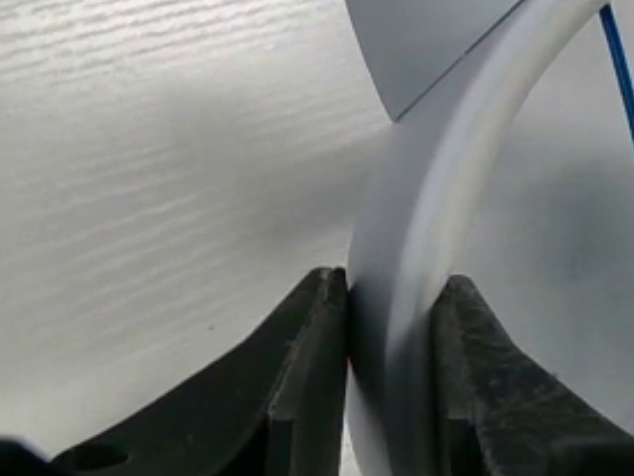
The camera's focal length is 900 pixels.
please estimate depth for the surface at (493, 362)
Reply in plain English.
10.1 cm from the camera.

Give the depth of the surface at (207, 122) relative to the camera. Reply in plain English.
The surface at (207, 122) sits about 23.2 cm away.

What distance separates the surface at (442, 122) from the camera? Reply in plain English.
About 12.3 cm.

What's the length of the vector from the surface at (564, 69) to the surface at (385, 278)? Reply in plain English.
Around 16.3 cm.

Which sits further from the lens, the surface at (17, 60) or the surface at (564, 69)? Reply in plain English.
Farther: the surface at (564, 69)

Work out whether the surface at (165, 271) or the surface at (385, 278) is the more distant one. Reply in plain English.
Looks like the surface at (165, 271).

how far is the surface at (493, 362) from the surface at (165, 271) in real life
Reply in plain English.
I'd say 14.0 cm.

Please give distance of the surface at (442, 122) from the surface at (207, 122). Reply in plain English.
Roughly 11.9 cm in a straight line.

